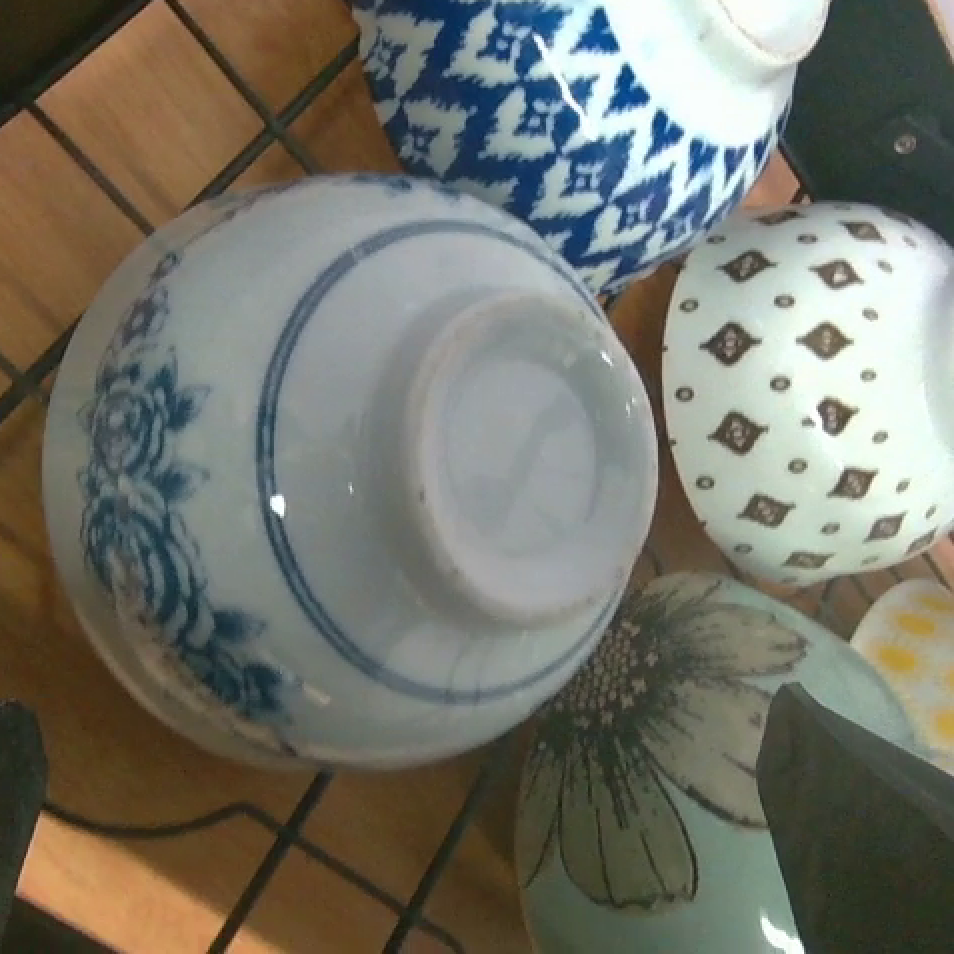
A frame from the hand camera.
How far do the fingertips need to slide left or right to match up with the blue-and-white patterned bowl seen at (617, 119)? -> Right by 4.1 centimetres
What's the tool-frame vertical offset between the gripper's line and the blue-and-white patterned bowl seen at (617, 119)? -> Up by 6.7 centimetres
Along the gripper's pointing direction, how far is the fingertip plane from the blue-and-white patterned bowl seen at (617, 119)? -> Around 9.3 centimetres
